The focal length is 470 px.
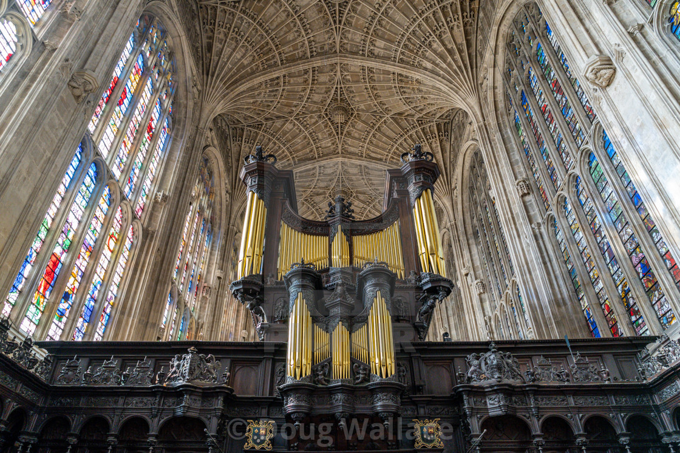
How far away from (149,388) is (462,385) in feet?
19.3

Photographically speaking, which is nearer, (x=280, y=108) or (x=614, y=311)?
(x=614, y=311)

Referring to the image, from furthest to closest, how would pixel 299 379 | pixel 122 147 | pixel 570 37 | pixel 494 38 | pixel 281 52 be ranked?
pixel 281 52 → pixel 494 38 → pixel 122 147 → pixel 570 37 → pixel 299 379

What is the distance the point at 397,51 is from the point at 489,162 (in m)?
7.94

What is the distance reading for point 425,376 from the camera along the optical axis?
9.64 metres

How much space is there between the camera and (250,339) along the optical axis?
29.7 meters

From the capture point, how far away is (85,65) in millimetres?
11180

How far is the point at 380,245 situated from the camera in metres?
12.6

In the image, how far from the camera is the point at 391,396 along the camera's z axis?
8.27 m

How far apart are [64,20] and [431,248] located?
1033cm

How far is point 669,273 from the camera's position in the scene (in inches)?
406

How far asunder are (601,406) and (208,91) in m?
19.6

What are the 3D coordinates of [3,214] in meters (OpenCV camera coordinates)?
(-6.26, -0.22, 8.69)

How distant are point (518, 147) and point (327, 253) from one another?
1024cm

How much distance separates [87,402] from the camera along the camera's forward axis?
8844 millimetres

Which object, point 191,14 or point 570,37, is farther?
point 191,14

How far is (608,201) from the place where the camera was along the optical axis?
1298cm

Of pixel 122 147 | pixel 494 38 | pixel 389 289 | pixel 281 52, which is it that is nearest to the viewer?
pixel 389 289

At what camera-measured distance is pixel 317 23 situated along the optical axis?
2320 cm

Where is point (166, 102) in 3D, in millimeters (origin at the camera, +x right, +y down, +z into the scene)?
(-7117, -5073, 19172)

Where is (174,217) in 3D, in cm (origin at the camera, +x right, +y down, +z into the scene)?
(-637, -34, 1798)

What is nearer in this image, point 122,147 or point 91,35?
point 91,35

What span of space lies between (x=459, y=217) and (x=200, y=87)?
15301 mm
